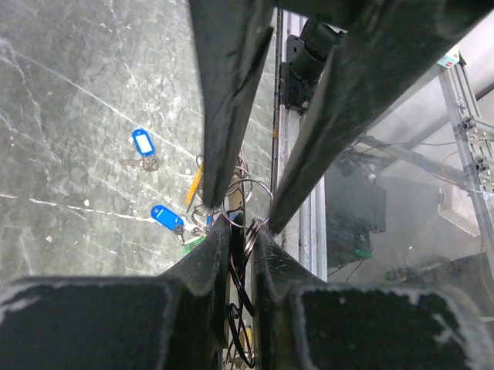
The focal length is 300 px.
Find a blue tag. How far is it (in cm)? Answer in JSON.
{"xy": [168, 219], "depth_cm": 41.4}
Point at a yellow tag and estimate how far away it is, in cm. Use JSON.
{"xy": [189, 200], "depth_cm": 43.6}
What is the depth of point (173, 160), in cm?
45.2
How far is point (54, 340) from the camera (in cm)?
3.1
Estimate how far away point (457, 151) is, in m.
0.746
